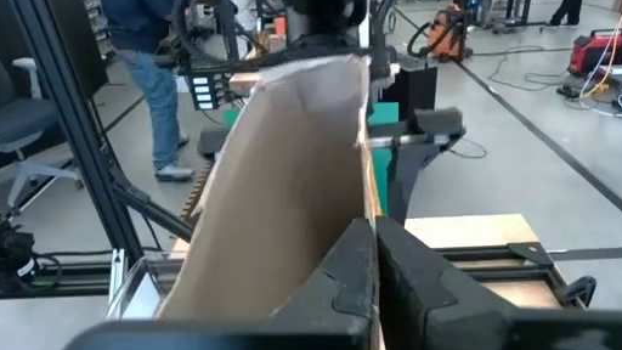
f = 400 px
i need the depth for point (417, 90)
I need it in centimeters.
About 280 cm.
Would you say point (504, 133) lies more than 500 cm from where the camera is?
No.
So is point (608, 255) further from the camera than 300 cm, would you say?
No.
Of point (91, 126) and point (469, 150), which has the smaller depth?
Point (91, 126).
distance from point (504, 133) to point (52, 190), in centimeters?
About 347 cm.
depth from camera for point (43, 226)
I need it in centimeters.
About 253 cm.
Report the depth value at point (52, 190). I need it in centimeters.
About 294 cm.
